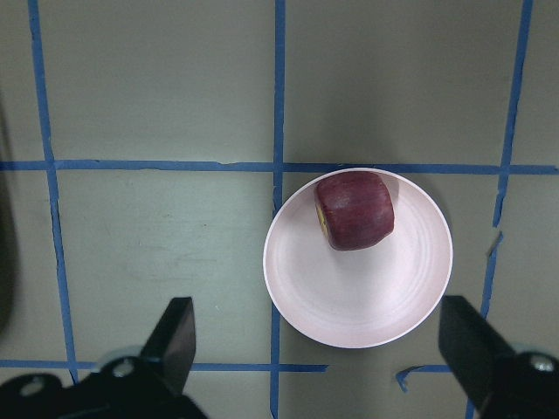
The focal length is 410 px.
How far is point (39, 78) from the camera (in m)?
0.408
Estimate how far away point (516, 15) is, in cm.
39.7
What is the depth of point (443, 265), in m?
0.433
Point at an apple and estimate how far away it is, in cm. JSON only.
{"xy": [352, 200], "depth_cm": 36.1}
